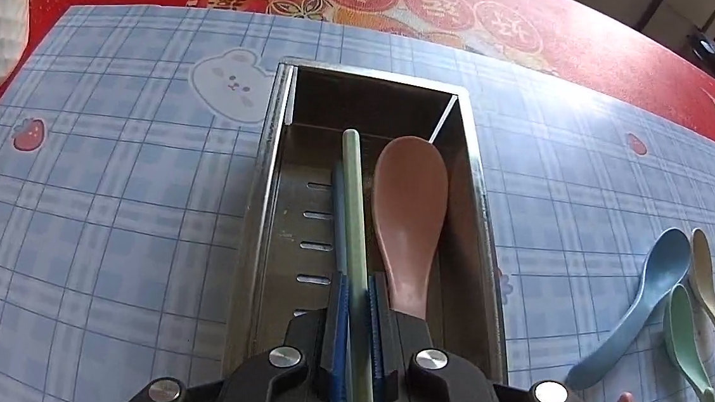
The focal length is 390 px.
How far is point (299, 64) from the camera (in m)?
0.180
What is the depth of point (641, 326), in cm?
16.0
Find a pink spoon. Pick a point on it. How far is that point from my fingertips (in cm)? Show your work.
Where the fingertips would meet: at (355, 284), depth: about 13.1 cm
Pink spoon: at (409, 179), depth: about 18.2 cm
Forward = object depth - fingertip depth = 18.2 - 13.1 = 5.1 cm
Right of the fingertips: about 2.5 cm
Down from the fingertips: about -3.6 cm
Straight-line distance = sqrt(forward^2 + right^2 + down^2) = sqrt(5.1^2 + 2.5^2 + (-3.6)^2) = 6.7 cm
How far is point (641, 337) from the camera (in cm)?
17.7
